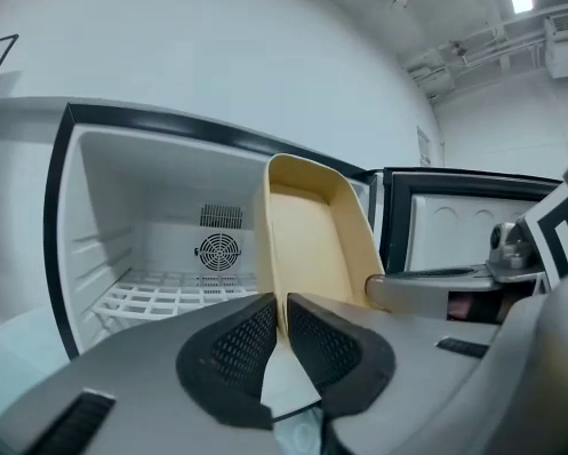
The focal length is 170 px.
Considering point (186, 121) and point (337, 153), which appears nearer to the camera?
point (186, 121)

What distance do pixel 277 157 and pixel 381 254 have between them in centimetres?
19.2

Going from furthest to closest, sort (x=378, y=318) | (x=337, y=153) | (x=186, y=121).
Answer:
(x=337, y=153) > (x=186, y=121) > (x=378, y=318)

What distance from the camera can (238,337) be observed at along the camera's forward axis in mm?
73

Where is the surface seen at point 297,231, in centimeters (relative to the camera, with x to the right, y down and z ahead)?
(1.3, 0.4, 16.3)

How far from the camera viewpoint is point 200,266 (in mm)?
342

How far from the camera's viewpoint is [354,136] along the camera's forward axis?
87.5 centimetres

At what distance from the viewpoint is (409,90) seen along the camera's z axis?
1268mm

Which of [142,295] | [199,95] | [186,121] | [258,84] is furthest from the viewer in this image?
[258,84]

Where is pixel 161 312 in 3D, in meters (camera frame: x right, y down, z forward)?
(-0.153, 0.111, 0.185)

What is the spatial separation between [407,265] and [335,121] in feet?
2.85

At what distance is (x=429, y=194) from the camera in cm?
18.9

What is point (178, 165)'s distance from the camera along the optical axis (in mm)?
178

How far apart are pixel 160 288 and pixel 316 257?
0.26m

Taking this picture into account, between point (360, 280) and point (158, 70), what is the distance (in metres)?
0.86

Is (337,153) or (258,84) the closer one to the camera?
(258,84)

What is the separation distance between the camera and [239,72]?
0.54 metres

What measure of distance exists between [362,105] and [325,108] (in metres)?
0.37

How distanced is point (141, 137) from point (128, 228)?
21.5cm

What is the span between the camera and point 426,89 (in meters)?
1.48

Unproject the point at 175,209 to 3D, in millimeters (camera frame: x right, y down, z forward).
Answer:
(-217, -31, 311)

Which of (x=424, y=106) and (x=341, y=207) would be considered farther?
(x=424, y=106)

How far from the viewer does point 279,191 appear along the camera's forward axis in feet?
0.55
